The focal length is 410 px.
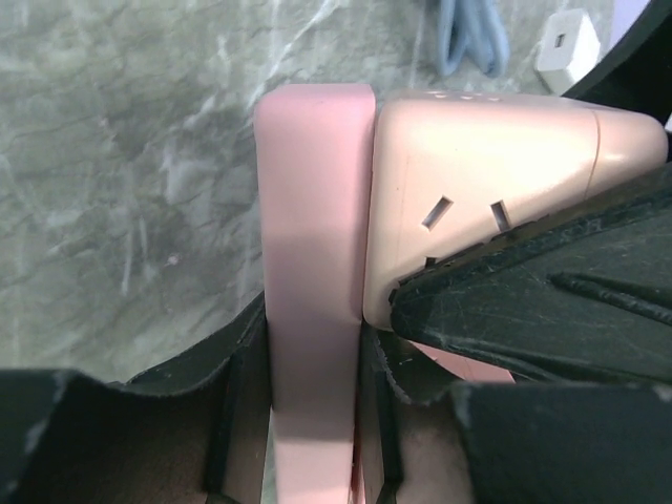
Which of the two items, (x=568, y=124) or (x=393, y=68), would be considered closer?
(x=568, y=124)

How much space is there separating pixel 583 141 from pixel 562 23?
37.8cm

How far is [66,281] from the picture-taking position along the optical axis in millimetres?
145

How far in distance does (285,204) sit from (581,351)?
0.071 metres

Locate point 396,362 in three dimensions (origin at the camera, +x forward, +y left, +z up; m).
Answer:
(0.086, -0.013, -0.023)

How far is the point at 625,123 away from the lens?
0.260 feet

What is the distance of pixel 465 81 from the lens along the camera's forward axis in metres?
0.297

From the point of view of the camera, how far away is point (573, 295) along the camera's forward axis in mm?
81

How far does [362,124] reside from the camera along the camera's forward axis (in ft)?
0.286

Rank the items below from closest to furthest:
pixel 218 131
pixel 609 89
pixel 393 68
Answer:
pixel 609 89 → pixel 218 131 → pixel 393 68

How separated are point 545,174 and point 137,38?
0.143m

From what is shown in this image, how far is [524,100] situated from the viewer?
92 mm

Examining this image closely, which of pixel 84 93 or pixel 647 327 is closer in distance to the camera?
pixel 647 327

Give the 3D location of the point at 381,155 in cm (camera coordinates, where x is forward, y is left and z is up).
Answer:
(8.4, -1.0, 2.0)

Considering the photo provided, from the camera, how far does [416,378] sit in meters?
0.077

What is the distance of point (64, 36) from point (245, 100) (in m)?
0.068

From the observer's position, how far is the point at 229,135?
6.99 inches

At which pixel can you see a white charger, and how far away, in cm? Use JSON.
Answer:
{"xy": [567, 47], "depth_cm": 35.5}

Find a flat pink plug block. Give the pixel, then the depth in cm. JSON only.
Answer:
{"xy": [316, 242], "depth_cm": 9.8}
